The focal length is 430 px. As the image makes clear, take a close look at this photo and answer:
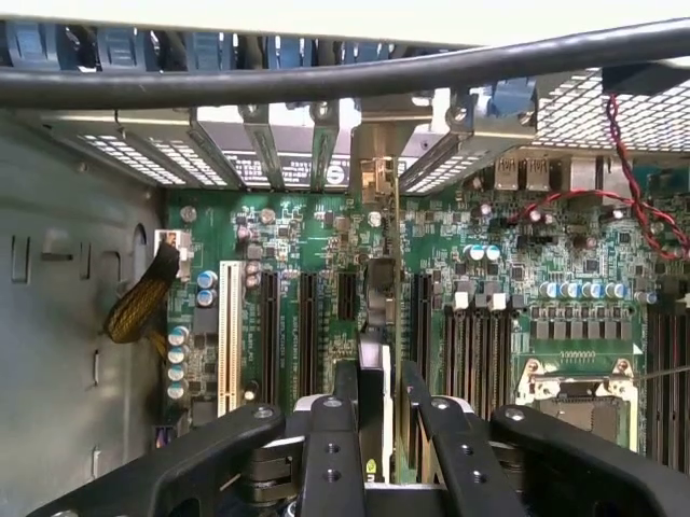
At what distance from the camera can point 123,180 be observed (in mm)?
186

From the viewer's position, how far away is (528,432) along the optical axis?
98mm

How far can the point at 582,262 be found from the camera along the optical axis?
24.5 cm

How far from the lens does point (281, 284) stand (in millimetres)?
229

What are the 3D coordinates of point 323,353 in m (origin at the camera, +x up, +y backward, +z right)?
(-0.049, -0.231, -0.011)

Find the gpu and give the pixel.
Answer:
(376, 297)

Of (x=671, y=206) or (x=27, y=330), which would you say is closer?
(x=27, y=330)

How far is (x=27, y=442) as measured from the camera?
12.6 centimetres

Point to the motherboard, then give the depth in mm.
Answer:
[518, 232], 241 mm

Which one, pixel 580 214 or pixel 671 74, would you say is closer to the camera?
pixel 671 74

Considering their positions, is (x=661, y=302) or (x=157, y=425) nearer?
(x=157, y=425)

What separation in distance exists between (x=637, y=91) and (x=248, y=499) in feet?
0.467

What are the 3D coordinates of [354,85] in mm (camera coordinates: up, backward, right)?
(41, -98, 2)

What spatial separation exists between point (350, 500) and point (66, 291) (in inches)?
4.95

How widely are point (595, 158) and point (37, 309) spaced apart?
24.9cm

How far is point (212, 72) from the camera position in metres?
0.098

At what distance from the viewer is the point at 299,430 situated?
0.347ft

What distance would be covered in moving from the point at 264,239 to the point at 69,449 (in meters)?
0.125

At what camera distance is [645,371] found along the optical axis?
24.9 cm
